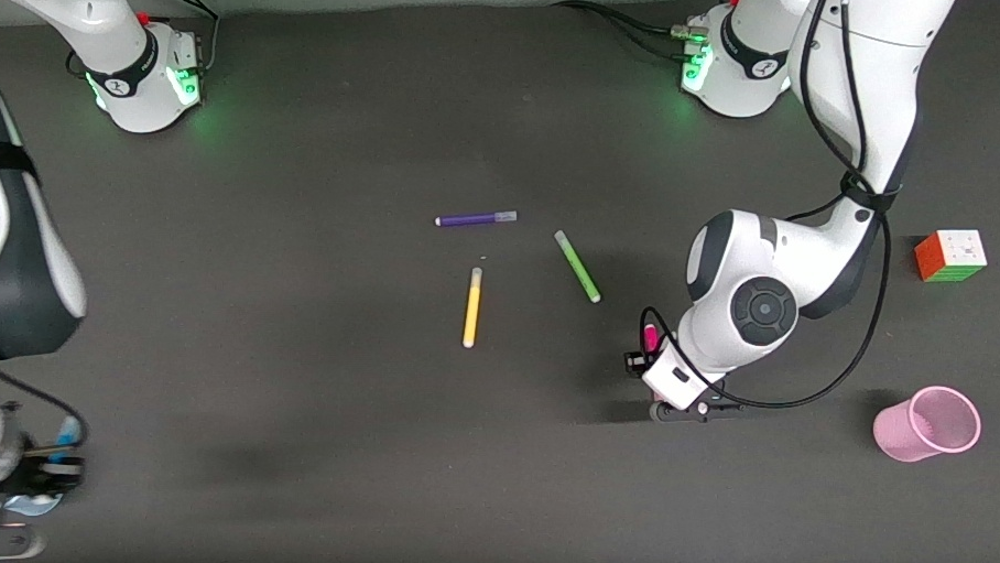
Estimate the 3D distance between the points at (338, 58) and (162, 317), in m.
0.560
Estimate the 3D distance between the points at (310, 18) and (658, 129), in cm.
66.9
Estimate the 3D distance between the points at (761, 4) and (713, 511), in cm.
72.7
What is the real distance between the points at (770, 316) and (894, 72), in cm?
23.9
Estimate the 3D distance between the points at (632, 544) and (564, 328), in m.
0.329
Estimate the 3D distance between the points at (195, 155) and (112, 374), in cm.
40.2
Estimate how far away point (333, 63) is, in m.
1.295
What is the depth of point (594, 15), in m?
1.313
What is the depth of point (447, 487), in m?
1.033
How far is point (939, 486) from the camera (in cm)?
99.9
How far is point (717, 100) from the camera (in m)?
1.212
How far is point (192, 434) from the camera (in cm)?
107.4
